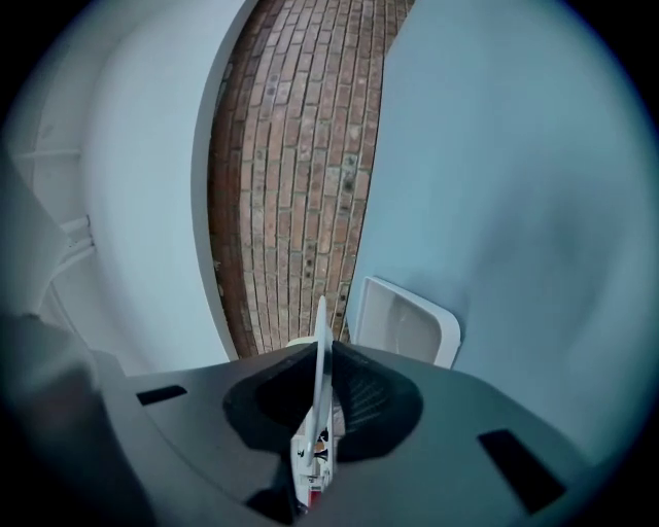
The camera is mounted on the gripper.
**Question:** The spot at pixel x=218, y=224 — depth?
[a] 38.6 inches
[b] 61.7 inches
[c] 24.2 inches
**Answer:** c

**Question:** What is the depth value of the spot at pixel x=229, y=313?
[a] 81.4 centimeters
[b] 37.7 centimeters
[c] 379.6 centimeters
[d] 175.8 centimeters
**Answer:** a

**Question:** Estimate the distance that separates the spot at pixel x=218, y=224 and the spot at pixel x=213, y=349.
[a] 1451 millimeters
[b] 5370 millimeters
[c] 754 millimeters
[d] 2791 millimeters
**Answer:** c

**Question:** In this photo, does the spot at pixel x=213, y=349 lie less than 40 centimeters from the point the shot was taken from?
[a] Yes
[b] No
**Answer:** b

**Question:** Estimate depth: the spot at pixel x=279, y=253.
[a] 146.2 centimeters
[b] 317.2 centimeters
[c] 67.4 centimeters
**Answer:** c

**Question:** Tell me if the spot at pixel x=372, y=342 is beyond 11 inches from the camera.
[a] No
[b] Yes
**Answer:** b

